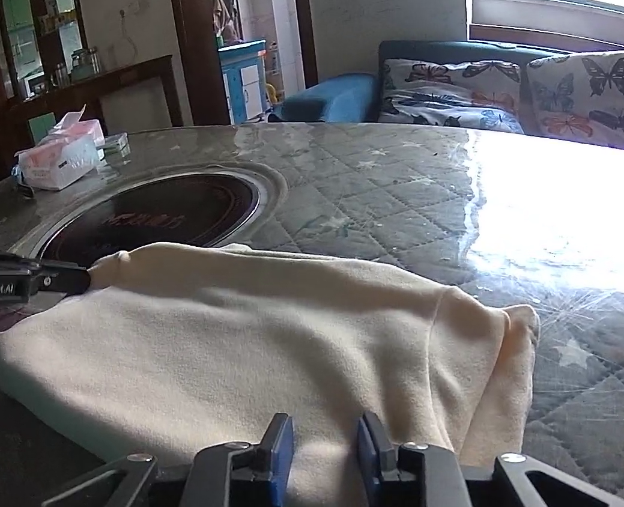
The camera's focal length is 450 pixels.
Locate the cream garment and estimate the distance from the camera (metres).
Answer: x=228, y=348, 0.19 metres
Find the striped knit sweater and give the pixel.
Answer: I'd need a view that shows the striped knit sweater, and this one doesn't.
Tell me the distance between the camera and the spot at pixel x=406, y=14. [metres]
Answer: 1.92 metres.
Estimate the distance between the camera and the spot at pixel x=138, y=89. [metres]
Answer: 2.58 metres.
